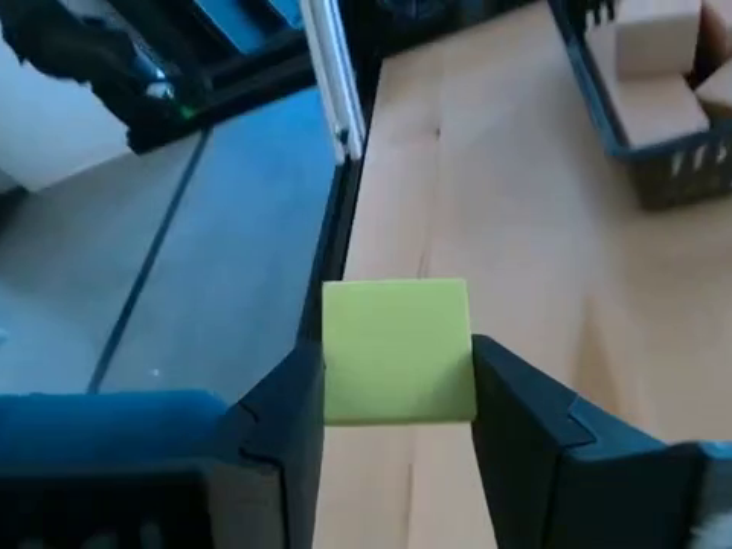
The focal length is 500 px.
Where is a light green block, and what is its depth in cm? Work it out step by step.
Position in the image: (394, 321)
Edges: (324, 354), (471, 349)
Size in the image = √((471 - 324)² + (354 - 349)²) = 147 px
Physical size ≈ 3.0 cm
Depth = focal length · physical size / size in the image = 500 · 3.0 / 147 = 10.2 cm
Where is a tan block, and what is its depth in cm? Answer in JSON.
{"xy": [656, 23], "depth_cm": 21.1}
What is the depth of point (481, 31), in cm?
35.1
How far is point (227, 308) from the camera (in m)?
1.566
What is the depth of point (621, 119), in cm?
22.7
